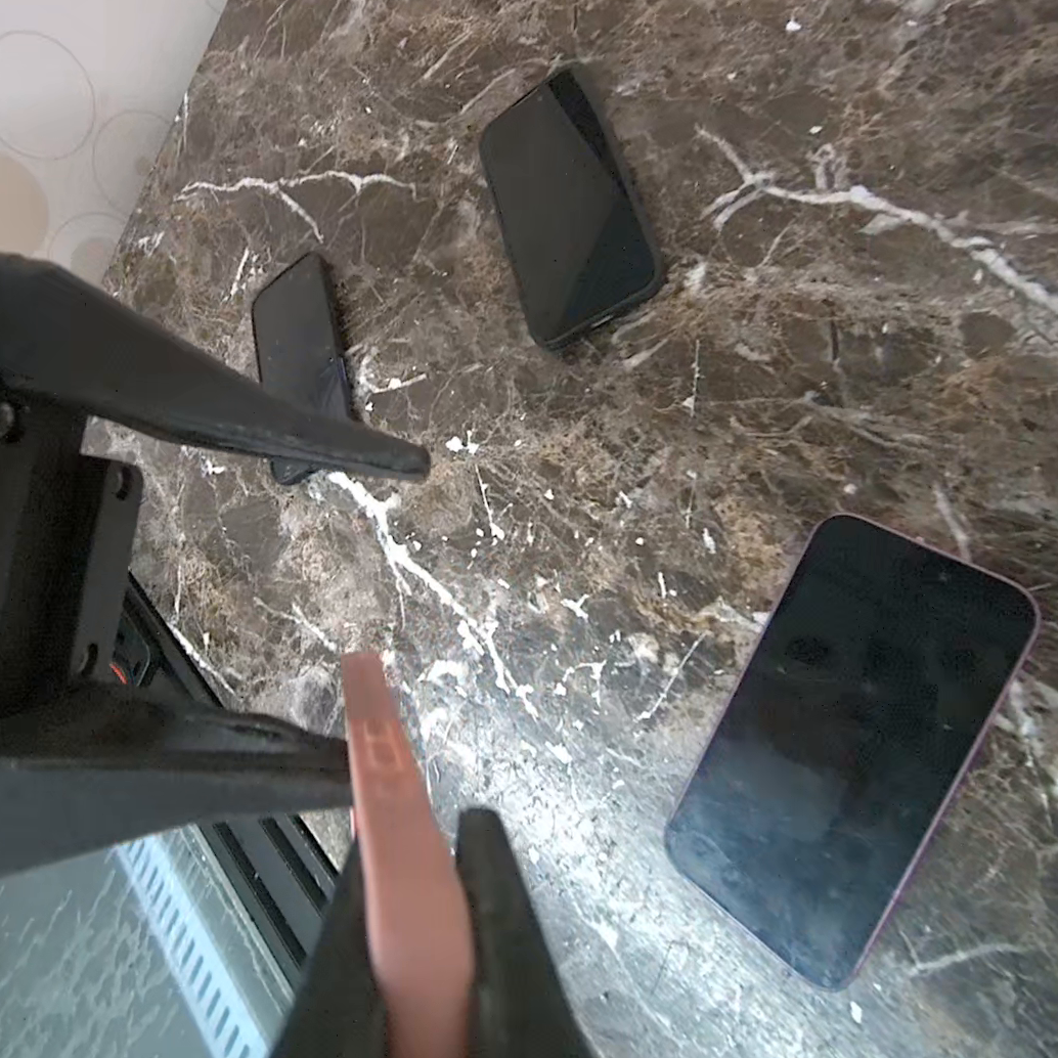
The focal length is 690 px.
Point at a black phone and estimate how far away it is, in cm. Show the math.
Position in the image: (897, 635)
Edges: (749, 930), (940, 552)
Span in pixels = sqrt((940 - 749)^2 + (930 - 552)^2) = 424 px
Actual span ≈ 14.6 cm
Depth = focal length * actual span / span in pixels = 690 * 14.6 / 424 = 23.8 cm
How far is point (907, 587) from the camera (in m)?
0.244
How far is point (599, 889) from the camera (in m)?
0.292
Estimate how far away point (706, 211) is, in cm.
33.3
